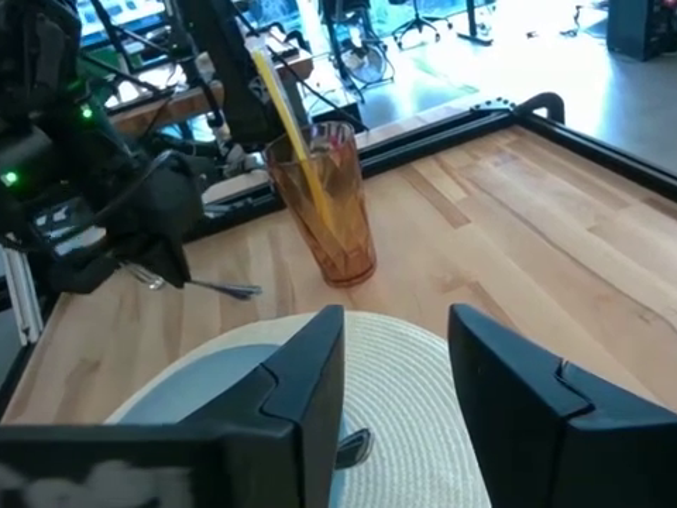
Question: Compute the depth of pixel (360, 438) in camera coordinates.
Answer: 10.2 in

Question: Compute the depth of pixel (421, 54) in camera coordinates.
Answer: 165.6 in

Question: Compute the depth of pixel (41, 220) in camera coordinates.
Answer: 15.0 in

Question: Compute the depth of pixel (247, 384) in camera coordinates.
Answer: 2.7 in

